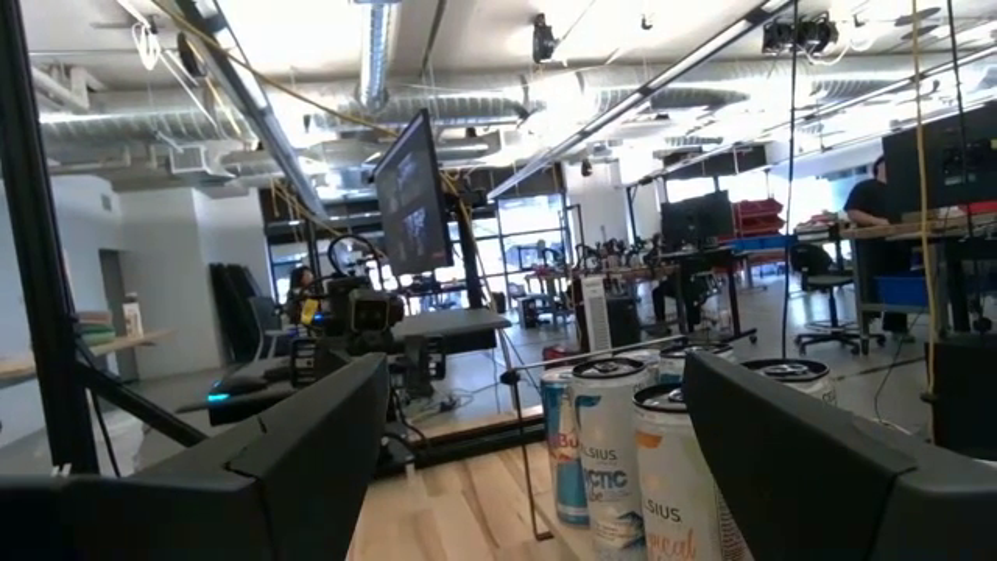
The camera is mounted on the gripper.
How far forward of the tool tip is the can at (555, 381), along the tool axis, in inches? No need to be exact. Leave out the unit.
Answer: 12
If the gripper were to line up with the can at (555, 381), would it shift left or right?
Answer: right
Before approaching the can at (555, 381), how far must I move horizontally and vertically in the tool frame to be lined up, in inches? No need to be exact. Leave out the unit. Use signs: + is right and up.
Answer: 2, -7
